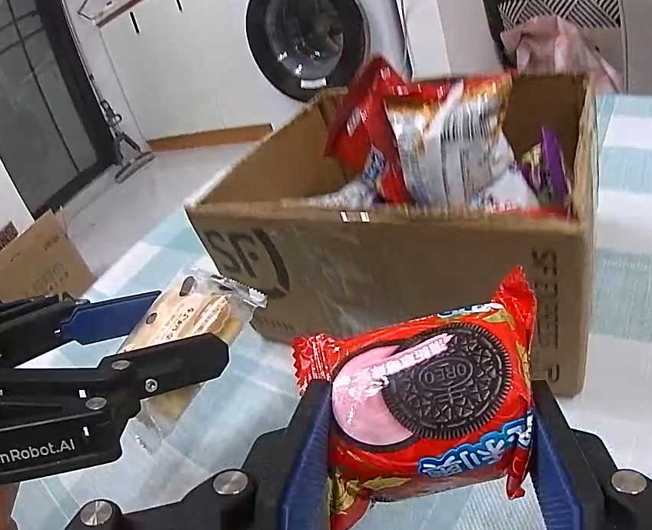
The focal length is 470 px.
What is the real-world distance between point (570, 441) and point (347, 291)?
0.612ft

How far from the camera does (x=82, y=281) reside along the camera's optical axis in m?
1.798

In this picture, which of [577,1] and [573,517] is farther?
[577,1]

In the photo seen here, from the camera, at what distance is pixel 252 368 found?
0.365 meters

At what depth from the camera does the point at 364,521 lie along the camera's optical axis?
225mm

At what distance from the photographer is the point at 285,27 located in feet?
5.973

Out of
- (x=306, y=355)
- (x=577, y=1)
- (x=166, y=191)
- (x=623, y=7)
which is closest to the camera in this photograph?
(x=306, y=355)

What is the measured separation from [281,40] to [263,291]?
182.7 cm

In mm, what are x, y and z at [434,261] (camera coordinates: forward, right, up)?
(213, 50, 1)

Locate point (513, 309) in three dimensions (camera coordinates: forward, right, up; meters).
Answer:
(0.120, 0.051, -0.012)

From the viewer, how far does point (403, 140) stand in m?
0.277

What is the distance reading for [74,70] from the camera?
2.688 meters

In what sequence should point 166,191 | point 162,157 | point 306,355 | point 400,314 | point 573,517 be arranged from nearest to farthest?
point 573,517, point 306,355, point 400,314, point 166,191, point 162,157

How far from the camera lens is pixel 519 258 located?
0.186m

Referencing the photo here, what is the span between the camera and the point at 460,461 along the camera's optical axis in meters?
0.100

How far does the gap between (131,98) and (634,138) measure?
3171mm

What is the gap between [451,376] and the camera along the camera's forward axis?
0.358ft

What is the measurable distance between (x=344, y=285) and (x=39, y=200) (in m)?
3.167

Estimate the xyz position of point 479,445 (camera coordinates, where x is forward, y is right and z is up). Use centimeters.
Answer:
(9.9, 3.4, -4.2)

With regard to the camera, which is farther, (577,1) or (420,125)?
(577,1)

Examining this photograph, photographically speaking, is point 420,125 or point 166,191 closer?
point 420,125

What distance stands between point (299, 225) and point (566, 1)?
199.4 centimetres

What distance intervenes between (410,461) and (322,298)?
0.602 ft
